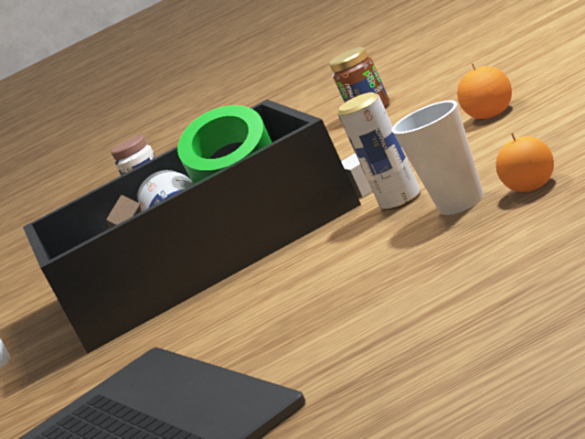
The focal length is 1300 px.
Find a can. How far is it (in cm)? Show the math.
Location: (378, 151)
Edges: (355, 98), (403, 206)
Size in the image = √((403 - 355)² + (206 - 98)²) = 118 px
Actual size ≈ 13.9 cm
Depth = focal length · actual size / size in the image = 1300 · 13.9 / 118 = 153.1 cm
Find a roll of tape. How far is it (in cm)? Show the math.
Location: (218, 135)
Edges: (180, 158), (260, 116)
Size in the image = √((260 - 180)² + (158 - 116)²) = 90 px
Actual size ≈ 11.3 cm
Depth = focal length · actual size / size in the image = 1300 · 11.3 / 90 = 163.2 cm
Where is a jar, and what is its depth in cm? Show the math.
Location: (356, 75)
Edges: (339, 91), (377, 74)
Size in the image = √((377 - 339)² + (91 - 74)²) = 42 px
Actual size ≈ 6.3 cm
Depth = focal length · actual size / size in the image = 1300 · 6.3 / 42 = 195.0 cm
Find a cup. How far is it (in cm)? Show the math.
Location: (441, 155)
Edges: (420, 109), (469, 207)
Size in the image = √((469 - 420)² + (207 - 109)²) = 110 px
Actual size ≈ 12.6 cm
Depth = focal length · actual size / size in the image = 1300 · 12.6 / 110 = 148.9 cm
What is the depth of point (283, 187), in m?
1.584
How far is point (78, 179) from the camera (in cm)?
252.2
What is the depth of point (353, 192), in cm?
161.0
